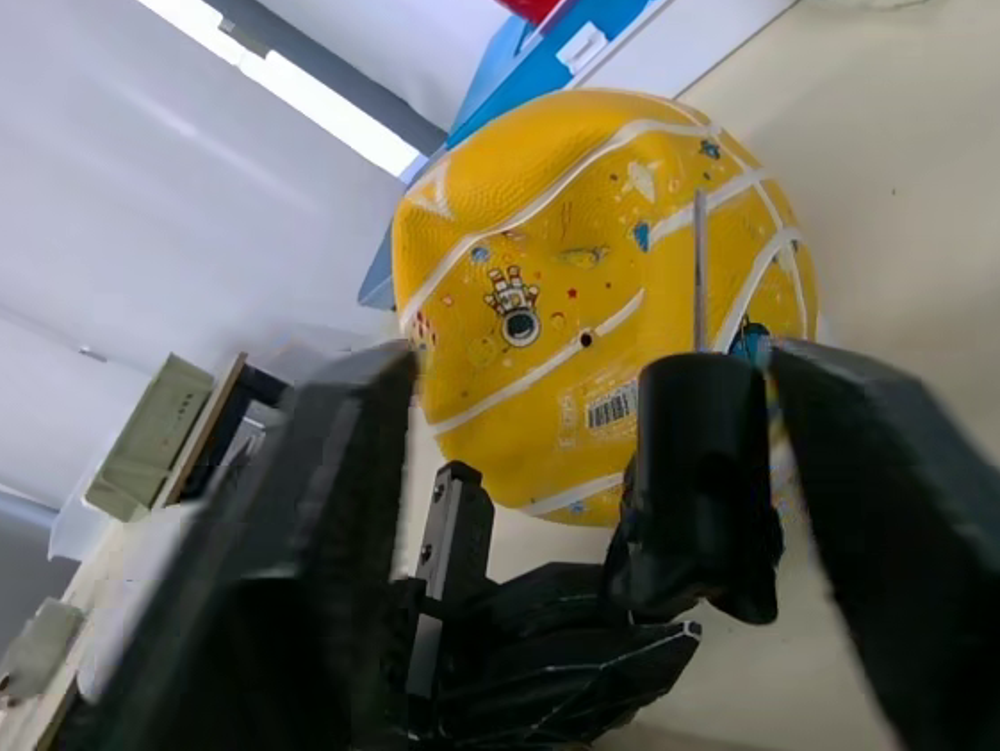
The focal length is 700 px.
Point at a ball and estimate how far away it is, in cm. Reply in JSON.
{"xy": [594, 289], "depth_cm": 27.6}
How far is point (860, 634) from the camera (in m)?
0.077
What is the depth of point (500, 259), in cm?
28.7
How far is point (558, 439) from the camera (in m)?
0.271
